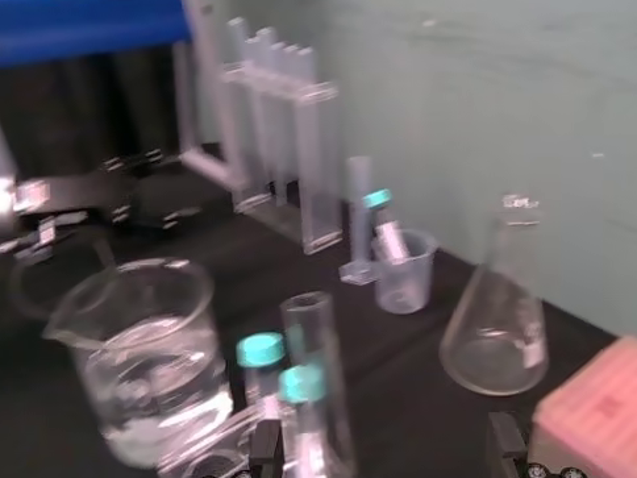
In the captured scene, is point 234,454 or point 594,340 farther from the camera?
point 594,340

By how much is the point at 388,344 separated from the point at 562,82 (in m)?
0.413

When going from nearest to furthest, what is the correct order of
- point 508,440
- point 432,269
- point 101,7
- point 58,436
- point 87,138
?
point 508,440
point 58,436
point 432,269
point 101,7
point 87,138

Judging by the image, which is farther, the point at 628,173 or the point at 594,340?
the point at 628,173

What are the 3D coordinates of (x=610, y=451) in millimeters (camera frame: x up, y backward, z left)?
(-129, -299, -178)

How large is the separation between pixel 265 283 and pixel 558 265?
43.4cm

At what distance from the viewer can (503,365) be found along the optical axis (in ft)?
1.440

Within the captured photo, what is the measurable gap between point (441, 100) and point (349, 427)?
0.553m

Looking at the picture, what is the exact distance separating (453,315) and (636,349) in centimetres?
17.3

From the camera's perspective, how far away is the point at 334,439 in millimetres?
394

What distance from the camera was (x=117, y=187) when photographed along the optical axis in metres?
0.563

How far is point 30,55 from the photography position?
0.617 metres

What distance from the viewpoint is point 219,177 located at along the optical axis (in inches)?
34.15

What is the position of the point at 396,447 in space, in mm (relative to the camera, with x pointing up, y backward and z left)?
(-156, -380, -59)

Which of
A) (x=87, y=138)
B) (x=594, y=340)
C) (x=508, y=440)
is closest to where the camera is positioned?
(x=508, y=440)

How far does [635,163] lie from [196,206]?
595mm

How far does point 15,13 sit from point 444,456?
63.8 cm

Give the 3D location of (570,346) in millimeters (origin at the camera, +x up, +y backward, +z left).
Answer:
(-98, -452, -229)

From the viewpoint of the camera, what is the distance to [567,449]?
0.310 meters

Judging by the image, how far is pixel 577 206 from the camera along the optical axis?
67.8 cm

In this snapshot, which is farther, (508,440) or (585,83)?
(585,83)

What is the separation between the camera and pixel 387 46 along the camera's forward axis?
0.830 m

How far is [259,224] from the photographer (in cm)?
71.7
